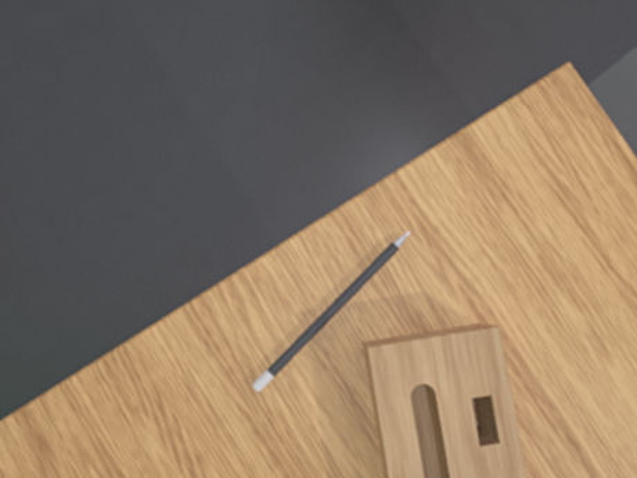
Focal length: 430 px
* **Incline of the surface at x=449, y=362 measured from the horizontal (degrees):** 0 degrees
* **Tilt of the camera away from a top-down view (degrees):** 8 degrees
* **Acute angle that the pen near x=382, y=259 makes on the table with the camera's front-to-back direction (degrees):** 48 degrees
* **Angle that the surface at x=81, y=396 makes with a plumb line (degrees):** 90 degrees
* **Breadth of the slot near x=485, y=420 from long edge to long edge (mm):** 12 millimeters
